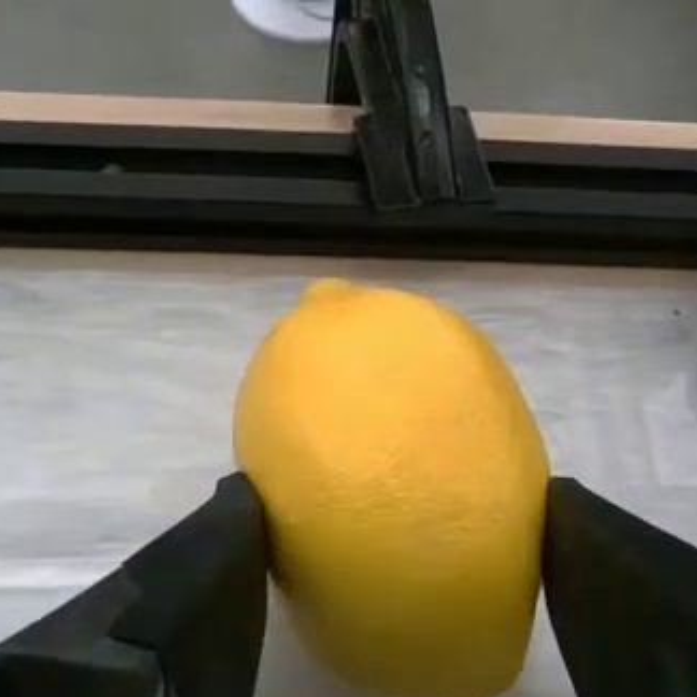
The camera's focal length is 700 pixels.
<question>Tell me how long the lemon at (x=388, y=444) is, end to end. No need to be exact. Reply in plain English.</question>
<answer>My estimate is 2 inches.</answer>
